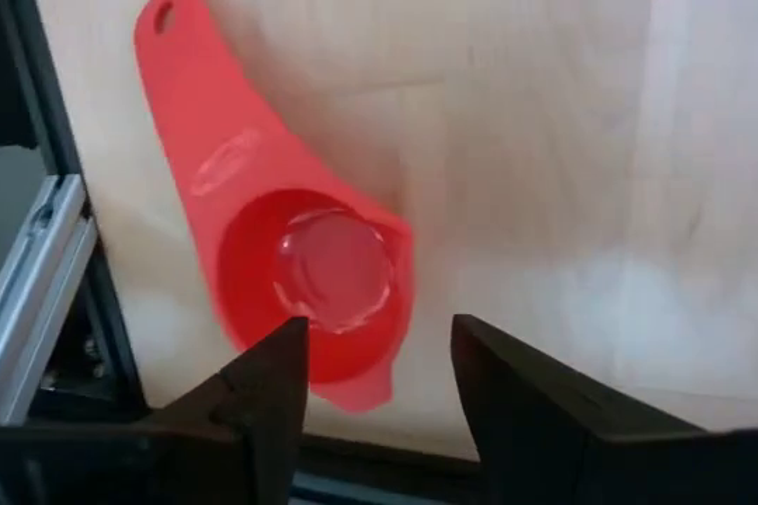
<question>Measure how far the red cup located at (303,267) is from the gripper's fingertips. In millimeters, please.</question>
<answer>Approx. 44 millimetres.</answer>
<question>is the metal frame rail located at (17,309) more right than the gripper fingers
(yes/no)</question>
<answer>No.</answer>
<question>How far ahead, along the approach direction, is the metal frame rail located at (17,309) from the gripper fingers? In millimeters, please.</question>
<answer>Approx. 45 millimetres.</answer>
